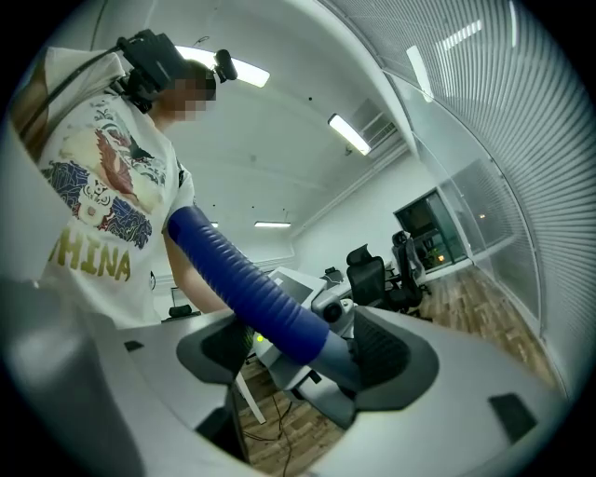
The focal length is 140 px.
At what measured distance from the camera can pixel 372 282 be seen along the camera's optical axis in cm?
128.6

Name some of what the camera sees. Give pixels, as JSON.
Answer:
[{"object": "ribbed blue grip", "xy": [247, 284]}]

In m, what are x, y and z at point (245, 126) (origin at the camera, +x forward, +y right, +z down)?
(2.128, -1.048, -2.106)

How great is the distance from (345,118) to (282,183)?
89.70 inches

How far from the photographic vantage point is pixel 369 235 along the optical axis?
378.2 cm

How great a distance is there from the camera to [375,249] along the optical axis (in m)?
3.678

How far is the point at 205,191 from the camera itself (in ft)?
10.101

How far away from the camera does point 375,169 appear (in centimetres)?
321.9

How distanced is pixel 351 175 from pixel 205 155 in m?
3.794

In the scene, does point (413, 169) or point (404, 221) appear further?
point (404, 221)

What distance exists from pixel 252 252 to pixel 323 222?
277.1 cm

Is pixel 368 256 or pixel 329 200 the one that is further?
pixel 329 200

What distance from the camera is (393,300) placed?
1.464 m

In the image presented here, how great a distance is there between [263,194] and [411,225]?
417.0 centimetres

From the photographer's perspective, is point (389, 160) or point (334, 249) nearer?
point (389, 160)

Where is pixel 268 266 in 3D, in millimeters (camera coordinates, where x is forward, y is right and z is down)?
(5104, -1209, 1079)

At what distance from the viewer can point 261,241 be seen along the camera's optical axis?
5238 mm

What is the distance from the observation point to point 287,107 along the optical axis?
6.690 feet
